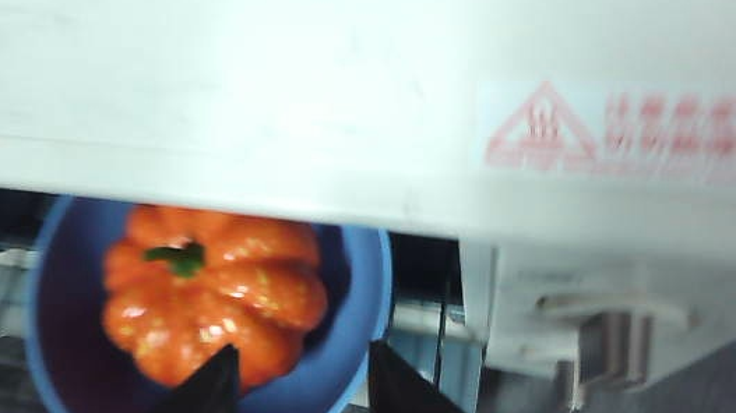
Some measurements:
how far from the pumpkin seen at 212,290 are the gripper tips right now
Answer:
0.093 m.
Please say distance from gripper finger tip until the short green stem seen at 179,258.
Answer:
0.100 m.
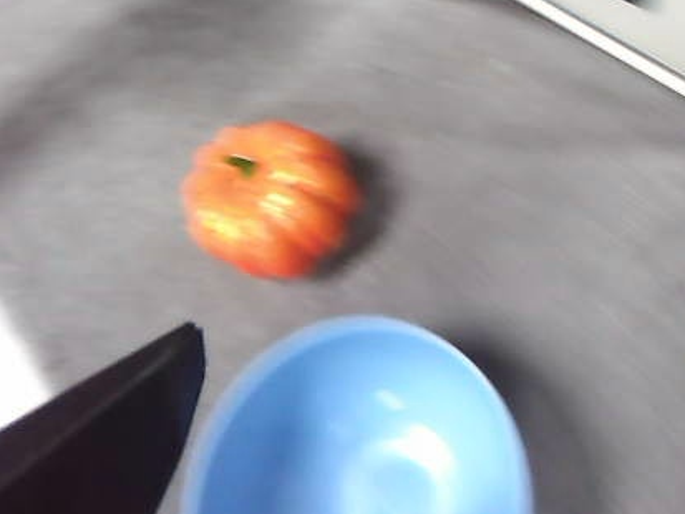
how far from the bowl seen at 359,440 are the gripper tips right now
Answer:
0.251 m.
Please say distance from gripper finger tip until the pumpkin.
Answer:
0.262 m.
